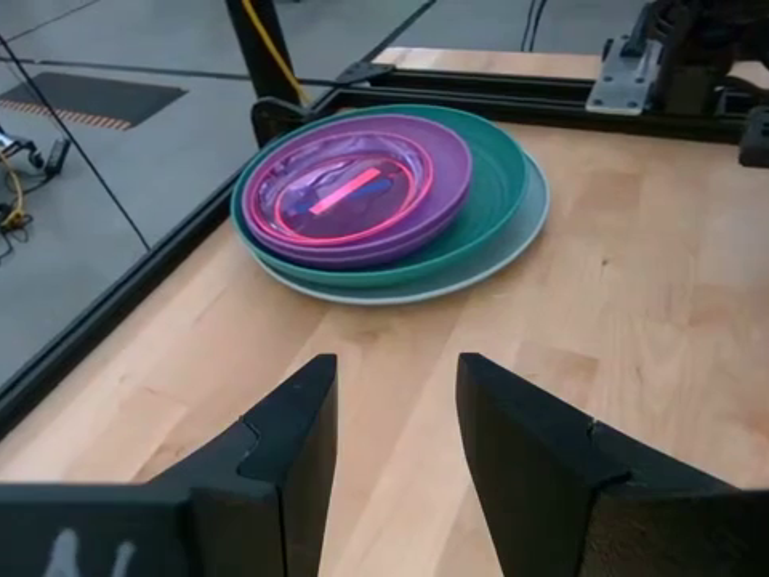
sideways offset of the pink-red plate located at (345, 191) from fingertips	0.014 m to the left
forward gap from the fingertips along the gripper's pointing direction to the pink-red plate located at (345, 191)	0.353 m
